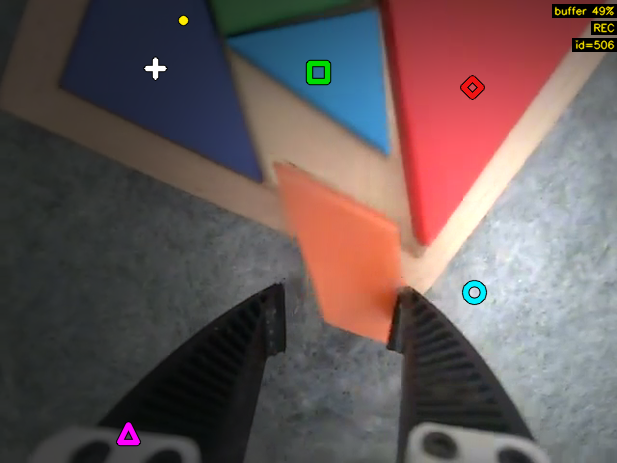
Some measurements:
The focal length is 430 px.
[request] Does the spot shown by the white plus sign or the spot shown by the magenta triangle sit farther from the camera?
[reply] The spot shown by the white plus sign
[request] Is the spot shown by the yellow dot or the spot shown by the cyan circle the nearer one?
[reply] The spot shown by the yellow dot
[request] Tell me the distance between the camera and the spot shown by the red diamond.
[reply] About 4.4 inches
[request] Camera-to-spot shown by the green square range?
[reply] About 4.1 inches
